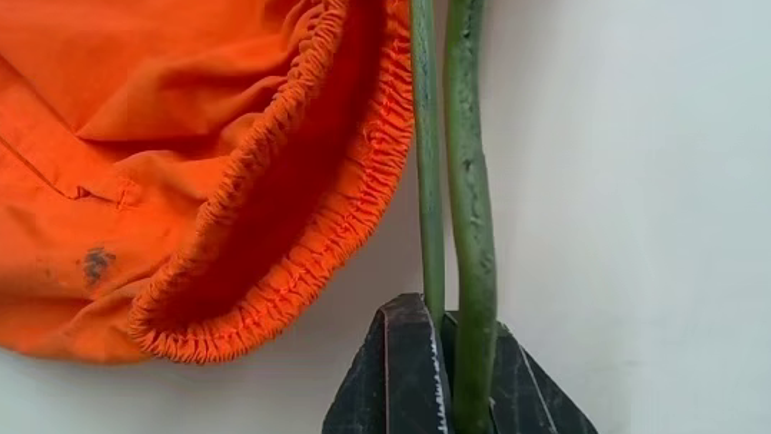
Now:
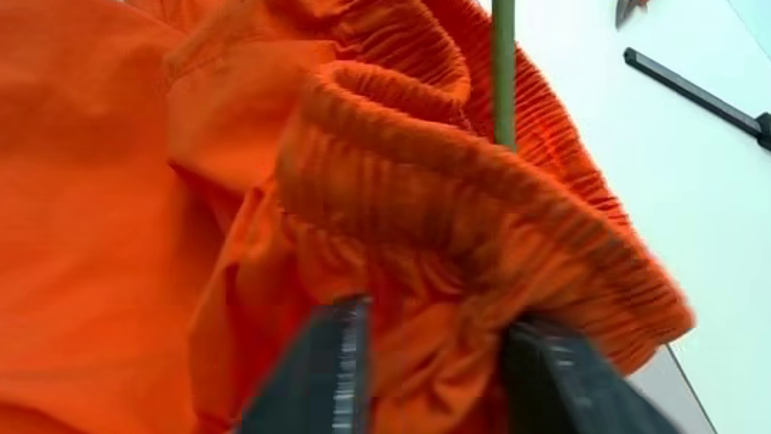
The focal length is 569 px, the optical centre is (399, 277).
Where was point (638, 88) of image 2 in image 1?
out of view
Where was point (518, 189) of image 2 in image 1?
moved
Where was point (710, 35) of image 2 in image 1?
out of view
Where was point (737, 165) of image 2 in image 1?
out of view
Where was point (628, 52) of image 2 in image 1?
out of view
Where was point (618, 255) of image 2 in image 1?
moved
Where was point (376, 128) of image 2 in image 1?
moved
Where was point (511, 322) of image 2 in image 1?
moved
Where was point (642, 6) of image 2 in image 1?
out of view
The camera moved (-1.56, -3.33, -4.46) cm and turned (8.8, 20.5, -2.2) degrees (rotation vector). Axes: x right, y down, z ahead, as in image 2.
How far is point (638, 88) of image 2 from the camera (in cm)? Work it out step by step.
Same point in image 1: out of view, so can't triangulate
Depth by eye ~ 44.9 cm
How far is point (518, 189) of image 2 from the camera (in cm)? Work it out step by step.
Same point in image 1: it moved, so can't triangulate
Depth by eye ~ 8.4 cm
